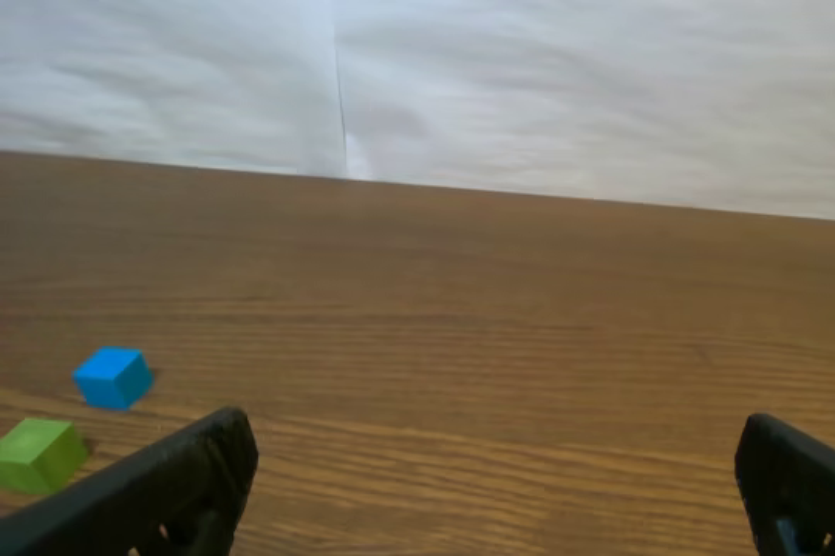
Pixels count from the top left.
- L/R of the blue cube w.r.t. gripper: left
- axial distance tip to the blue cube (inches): 6.4
